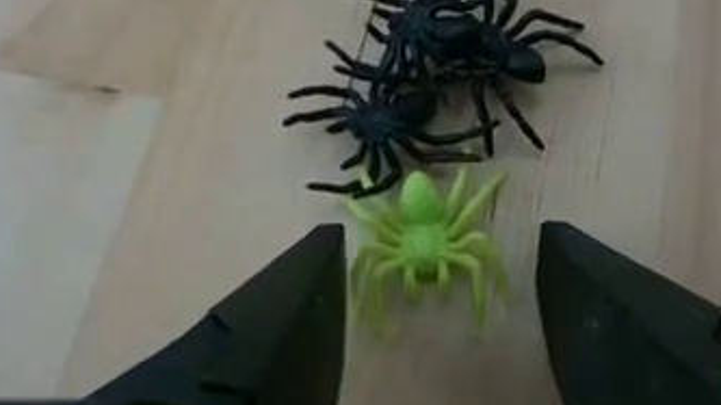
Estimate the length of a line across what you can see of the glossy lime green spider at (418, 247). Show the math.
True size ≈ 2.1 cm
Endpoints: (361, 249), (493, 246)
Size in pixels = √((493 − 361)² + (249 − 246)²) = 132 px
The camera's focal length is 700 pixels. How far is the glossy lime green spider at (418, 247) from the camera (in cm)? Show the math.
Distance = focal length × true size ÷ size in pixels = 700 × 2.1 ÷ 132 = 11.1 cm
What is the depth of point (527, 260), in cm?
10.9
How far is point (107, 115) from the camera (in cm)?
13.0
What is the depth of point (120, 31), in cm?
13.7
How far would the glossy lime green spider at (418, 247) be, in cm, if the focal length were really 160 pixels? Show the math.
Distance = focal length × true size ÷ size in pixels = 160 × 2.1 ÷ 132 = 2.5 cm
